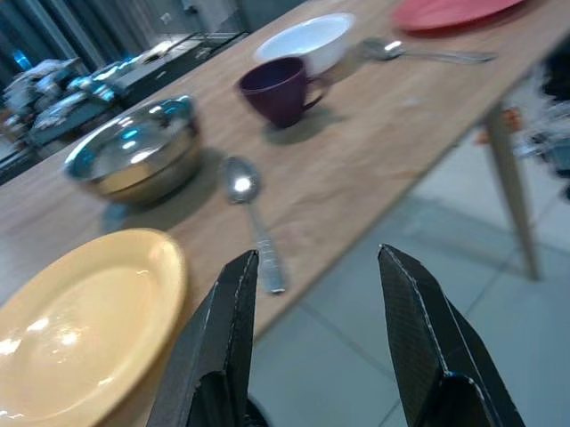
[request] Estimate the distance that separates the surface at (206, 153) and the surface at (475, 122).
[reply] 30.5 cm.
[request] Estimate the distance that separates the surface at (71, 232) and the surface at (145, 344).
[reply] 26.6 cm.
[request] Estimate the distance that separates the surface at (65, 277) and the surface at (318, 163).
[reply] 25.6 cm.
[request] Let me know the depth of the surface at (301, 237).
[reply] 29.1 cm.
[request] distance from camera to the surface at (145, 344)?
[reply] 24.2 cm.
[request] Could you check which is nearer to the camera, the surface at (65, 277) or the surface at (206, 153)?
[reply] The surface at (65, 277).
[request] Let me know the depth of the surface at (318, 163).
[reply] 35.9 cm.
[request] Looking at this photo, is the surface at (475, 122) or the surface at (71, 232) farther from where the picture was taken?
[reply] The surface at (71, 232).
